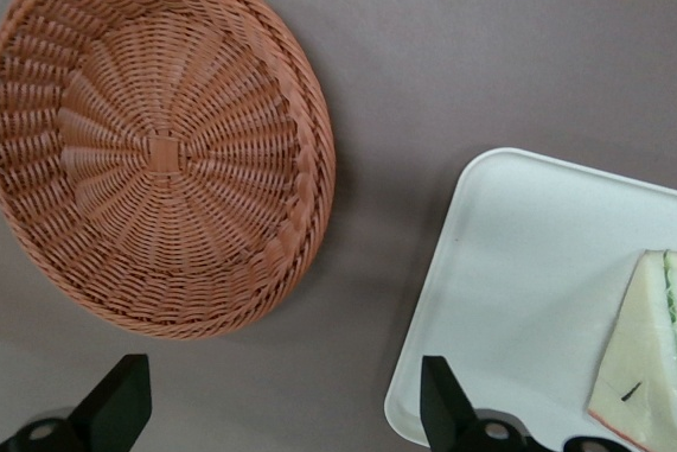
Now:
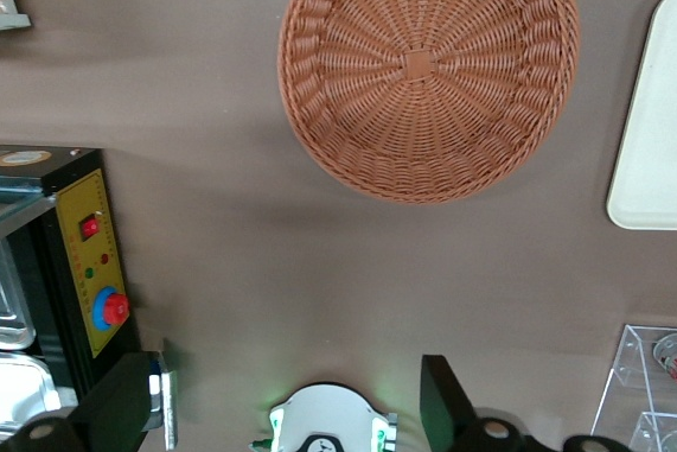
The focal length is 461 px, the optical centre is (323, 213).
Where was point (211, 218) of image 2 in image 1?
out of view
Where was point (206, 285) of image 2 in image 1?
out of view
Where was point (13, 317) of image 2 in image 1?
out of view
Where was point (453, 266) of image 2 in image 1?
[200, 414]
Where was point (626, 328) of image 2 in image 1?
out of view
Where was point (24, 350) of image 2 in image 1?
out of view
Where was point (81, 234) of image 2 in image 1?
out of view
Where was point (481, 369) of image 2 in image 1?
out of view
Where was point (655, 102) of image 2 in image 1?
[458, 287]
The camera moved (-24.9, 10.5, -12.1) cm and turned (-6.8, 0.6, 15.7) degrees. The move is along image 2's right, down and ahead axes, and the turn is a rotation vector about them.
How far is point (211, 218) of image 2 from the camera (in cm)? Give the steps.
In image 1: out of view, so can't triangulate
Depth: about 61.8 cm
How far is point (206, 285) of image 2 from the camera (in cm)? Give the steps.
In image 1: out of view, so can't triangulate
Depth: about 66.4 cm
